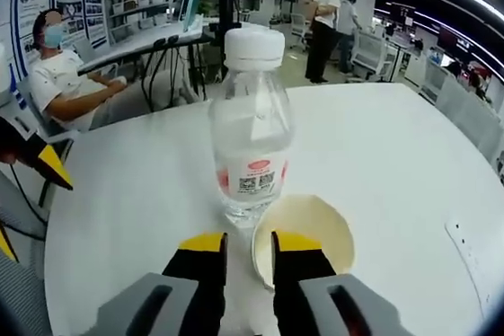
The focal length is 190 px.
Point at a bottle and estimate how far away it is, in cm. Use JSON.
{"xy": [250, 116], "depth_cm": 10.0}
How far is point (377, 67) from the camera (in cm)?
190.9
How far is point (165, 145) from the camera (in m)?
0.280
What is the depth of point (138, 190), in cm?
21.3
